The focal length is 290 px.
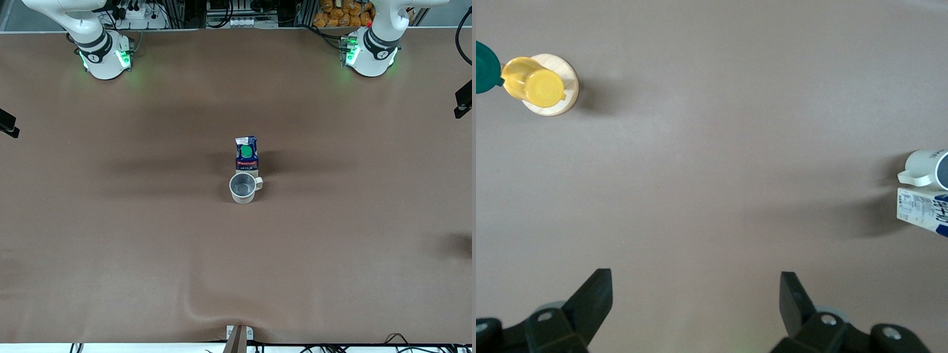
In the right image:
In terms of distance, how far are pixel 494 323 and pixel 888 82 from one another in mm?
732

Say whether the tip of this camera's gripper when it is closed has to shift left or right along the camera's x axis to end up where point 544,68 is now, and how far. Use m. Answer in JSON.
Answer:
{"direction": "left", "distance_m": 0.285}

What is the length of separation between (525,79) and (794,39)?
20.50 inches

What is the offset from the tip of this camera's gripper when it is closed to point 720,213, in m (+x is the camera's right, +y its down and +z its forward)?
(0.024, 0.016, 0.489)

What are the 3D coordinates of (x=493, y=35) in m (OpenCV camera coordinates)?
(-0.478, -0.312, 0.615)

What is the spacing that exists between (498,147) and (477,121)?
0.074 m

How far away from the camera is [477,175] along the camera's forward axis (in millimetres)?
654

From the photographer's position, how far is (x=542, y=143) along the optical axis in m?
0.642

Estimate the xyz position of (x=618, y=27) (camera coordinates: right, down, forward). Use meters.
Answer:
(-0.207, -0.329, 0.608)

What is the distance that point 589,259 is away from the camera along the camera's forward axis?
674mm

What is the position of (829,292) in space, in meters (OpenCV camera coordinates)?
(0.273, 0.268, 0.672)

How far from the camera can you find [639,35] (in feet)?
1.999

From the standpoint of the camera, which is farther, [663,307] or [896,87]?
[663,307]

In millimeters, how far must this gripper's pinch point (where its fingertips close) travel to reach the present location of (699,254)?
516

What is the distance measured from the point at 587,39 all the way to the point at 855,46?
1.886ft

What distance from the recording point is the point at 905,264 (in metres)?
0.661

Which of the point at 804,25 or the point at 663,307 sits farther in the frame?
the point at 663,307

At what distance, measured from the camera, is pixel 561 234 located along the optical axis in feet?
2.192

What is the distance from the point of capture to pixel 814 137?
0.629 m

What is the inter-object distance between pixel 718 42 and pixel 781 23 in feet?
0.458

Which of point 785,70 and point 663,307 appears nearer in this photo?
point 785,70

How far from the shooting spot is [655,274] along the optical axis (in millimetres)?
675

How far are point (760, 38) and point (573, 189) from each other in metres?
0.536

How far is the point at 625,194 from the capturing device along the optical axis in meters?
0.653

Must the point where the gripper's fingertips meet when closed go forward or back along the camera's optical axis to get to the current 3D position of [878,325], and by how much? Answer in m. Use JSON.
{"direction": "back", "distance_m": 0.062}
